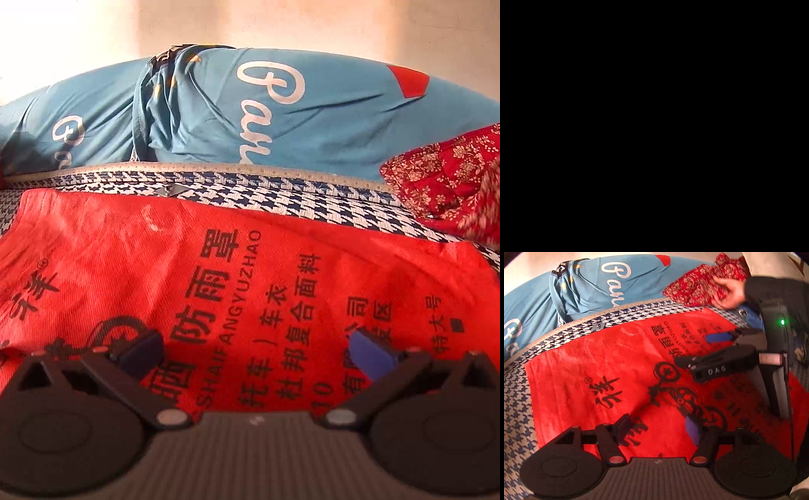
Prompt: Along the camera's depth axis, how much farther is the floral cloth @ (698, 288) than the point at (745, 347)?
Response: around 25.8cm

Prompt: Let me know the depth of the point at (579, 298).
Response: around 26.5cm

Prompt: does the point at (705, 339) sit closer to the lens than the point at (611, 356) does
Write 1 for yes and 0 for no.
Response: 0

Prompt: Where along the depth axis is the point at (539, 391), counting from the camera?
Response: around 16.4cm

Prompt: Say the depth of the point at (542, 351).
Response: around 23.2cm

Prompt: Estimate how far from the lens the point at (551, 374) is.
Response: around 18.3cm

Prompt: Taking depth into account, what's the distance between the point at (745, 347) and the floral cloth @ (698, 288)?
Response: around 39.3cm

